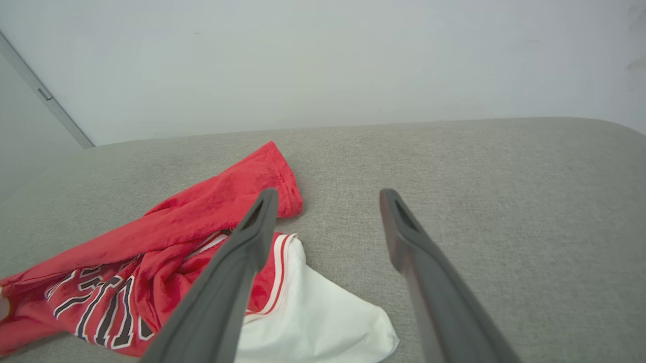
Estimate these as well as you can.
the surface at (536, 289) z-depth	18.8cm
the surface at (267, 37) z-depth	51.5cm
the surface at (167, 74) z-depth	60.7cm
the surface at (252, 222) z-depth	9.0cm
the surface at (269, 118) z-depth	63.5cm
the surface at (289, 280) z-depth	19.9cm
